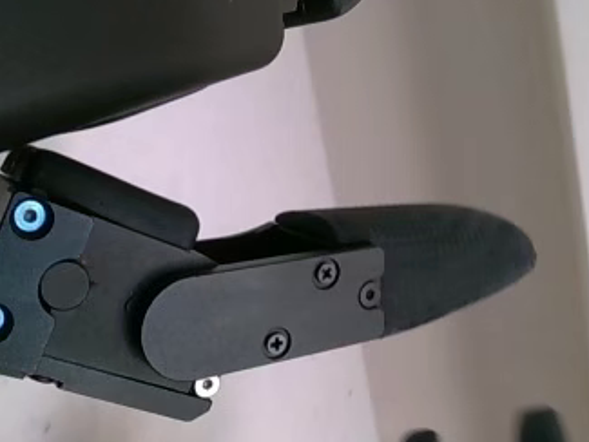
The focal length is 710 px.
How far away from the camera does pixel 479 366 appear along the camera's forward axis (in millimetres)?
747

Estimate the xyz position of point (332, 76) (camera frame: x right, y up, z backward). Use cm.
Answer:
(3.6, 14.0, -69.7)

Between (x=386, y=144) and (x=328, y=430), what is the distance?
276 millimetres

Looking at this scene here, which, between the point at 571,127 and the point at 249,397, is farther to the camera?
the point at 571,127

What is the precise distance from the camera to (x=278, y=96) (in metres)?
0.605

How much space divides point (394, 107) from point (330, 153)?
0.254 feet

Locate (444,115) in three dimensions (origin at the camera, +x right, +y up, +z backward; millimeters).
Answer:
(139, 99, -680)

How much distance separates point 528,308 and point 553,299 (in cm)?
2.5

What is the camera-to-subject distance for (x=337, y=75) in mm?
695

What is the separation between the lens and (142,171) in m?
0.357

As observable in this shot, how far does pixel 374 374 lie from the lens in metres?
0.782

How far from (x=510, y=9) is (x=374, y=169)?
7.44 inches

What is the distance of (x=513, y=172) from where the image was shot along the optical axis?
67.8cm

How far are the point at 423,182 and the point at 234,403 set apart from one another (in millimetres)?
352

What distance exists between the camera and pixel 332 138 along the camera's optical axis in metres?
0.717

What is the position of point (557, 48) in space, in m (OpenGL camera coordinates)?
(0.224, 0.149, -0.632)

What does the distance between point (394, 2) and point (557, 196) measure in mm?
231

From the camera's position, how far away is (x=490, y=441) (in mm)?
768

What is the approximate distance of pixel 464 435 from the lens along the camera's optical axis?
774 mm
